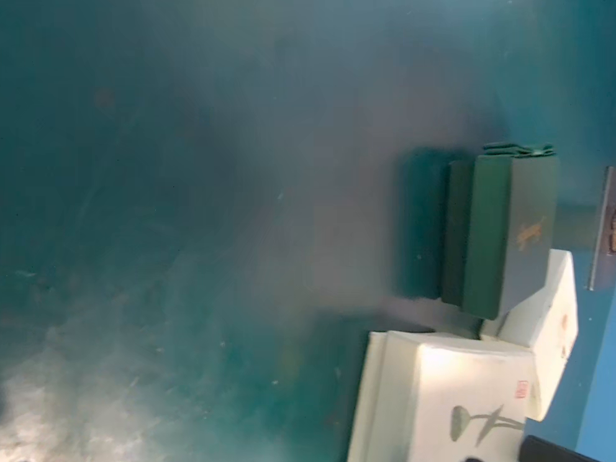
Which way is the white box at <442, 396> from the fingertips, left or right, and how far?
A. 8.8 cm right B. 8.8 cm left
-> A. 8.8 cm right
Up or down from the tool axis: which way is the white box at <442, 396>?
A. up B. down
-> B. down
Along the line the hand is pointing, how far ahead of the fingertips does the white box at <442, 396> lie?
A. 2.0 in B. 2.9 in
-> B. 2.9 in
